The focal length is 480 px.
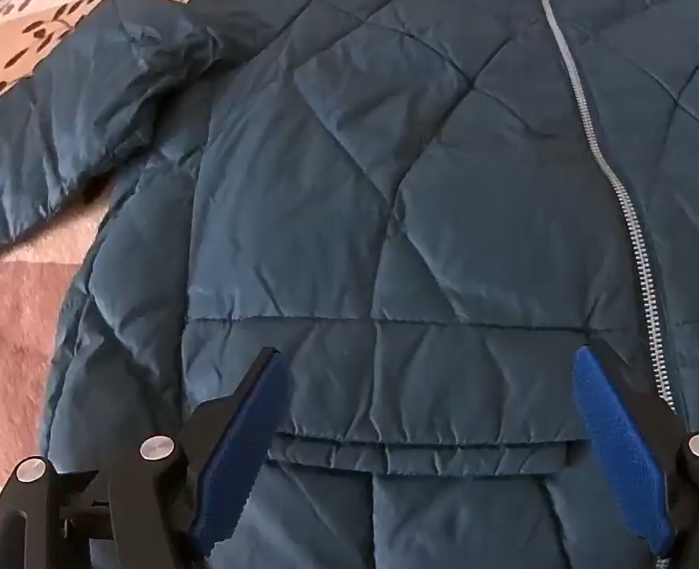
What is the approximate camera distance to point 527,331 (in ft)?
0.57

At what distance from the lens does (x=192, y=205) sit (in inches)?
8.62

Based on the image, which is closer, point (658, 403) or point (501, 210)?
point (658, 403)

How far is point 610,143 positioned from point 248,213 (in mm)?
192

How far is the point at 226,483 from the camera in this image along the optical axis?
0.08m

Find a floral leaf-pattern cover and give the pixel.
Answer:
(6,359)

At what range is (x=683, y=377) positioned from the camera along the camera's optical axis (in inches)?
6.29

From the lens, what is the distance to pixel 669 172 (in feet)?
0.67

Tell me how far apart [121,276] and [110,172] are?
87 millimetres

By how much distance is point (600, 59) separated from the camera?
256 mm

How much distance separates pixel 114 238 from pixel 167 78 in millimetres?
98

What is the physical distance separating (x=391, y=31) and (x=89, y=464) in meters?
0.28

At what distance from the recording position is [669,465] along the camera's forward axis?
0.06 m

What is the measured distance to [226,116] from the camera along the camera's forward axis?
0.792ft

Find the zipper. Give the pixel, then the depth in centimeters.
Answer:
(599, 156), 21.9 centimeters

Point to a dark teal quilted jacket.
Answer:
(454,173)

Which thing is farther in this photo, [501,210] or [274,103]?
[274,103]

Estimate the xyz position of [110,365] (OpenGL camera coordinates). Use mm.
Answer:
(-103, -36, -185)

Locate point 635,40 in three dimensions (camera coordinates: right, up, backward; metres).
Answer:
(0.199, 0.172, -0.262)
